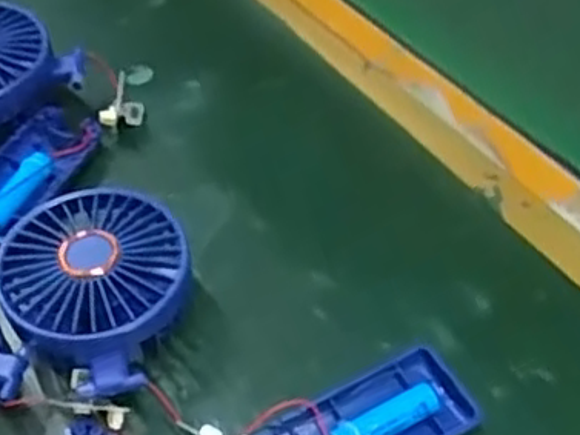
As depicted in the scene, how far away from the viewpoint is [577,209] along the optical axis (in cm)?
46.2

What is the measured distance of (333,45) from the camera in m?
0.565

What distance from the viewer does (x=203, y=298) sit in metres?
0.445

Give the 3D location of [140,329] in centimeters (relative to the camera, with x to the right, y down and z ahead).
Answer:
(-6.5, 4.9, 39.2)

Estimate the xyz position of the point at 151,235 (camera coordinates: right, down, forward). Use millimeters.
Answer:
(-65, 9, 421)

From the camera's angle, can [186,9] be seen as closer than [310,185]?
No

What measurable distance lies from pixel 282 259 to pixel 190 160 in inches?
3.67

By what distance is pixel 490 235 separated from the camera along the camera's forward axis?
465 mm

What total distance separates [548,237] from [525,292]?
0.117 feet

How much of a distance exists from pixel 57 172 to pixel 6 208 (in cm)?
3.3

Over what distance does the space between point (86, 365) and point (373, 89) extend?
0.784ft

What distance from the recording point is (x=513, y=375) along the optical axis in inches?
16.04

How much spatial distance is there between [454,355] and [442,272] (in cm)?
4.9

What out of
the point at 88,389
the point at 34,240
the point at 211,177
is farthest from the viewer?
the point at 211,177

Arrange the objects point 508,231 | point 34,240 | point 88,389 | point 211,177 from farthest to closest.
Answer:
point 211,177, point 508,231, point 34,240, point 88,389

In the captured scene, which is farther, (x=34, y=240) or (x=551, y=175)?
(x=551, y=175)

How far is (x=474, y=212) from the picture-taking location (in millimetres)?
475

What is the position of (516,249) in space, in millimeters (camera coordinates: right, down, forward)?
(114, 16, 457)

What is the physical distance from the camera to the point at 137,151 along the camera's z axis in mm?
525

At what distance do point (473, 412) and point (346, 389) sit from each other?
0.178 ft

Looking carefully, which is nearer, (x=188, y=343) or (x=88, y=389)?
(x=88, y=389)

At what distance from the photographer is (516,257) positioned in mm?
453

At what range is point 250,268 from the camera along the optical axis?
0.462m
